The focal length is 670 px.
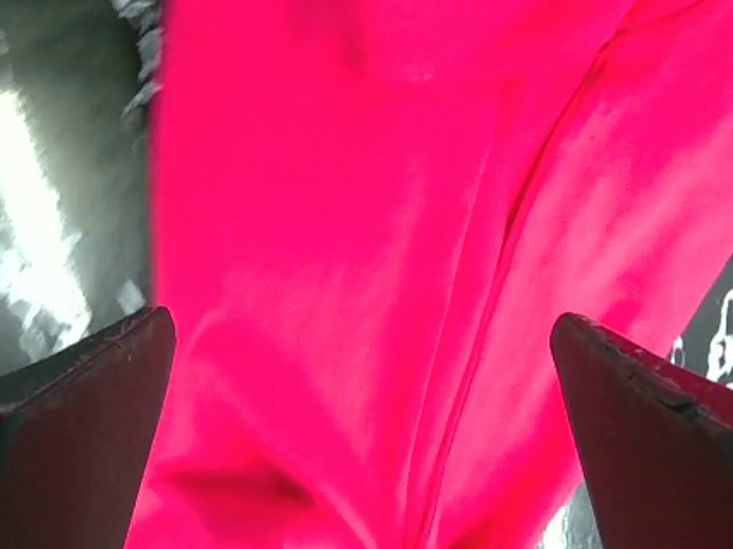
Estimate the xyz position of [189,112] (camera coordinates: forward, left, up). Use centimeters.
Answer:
(20.2, 5.4, 5.0)

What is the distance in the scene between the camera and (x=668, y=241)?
10.46 inches

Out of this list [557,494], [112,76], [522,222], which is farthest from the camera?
[557,494]

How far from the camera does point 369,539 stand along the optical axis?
281 mm

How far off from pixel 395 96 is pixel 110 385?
13.8 centimetres

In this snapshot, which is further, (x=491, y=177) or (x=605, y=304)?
(x=605, y=304)

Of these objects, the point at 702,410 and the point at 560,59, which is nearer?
the point at 702,410

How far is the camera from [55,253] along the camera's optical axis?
214mm

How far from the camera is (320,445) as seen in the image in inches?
10.29

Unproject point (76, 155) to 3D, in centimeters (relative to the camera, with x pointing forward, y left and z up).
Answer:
(20.3, 8.9, 3.7)

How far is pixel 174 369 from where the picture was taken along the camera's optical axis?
233 millimetres

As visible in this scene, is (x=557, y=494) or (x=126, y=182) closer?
(x=126, y=182)

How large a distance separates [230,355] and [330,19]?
0.390ft

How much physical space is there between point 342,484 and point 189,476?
0.060m

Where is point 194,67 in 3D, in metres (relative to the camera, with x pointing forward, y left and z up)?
(0.198, 0.052, 0.062)

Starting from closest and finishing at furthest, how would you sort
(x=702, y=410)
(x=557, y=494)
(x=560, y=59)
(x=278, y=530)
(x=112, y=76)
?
(x=702, y=410) → (x=112, y=76) → (x=560, y=59) → (x=278, y=530) → (x=557, y=494)

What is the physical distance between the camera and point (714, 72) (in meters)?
0.229

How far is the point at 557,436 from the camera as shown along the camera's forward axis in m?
0.291

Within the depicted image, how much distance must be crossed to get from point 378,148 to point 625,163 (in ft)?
0.311

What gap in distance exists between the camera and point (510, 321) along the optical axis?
10.47 inches

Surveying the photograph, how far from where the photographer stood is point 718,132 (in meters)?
0.243

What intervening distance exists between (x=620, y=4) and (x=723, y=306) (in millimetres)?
156
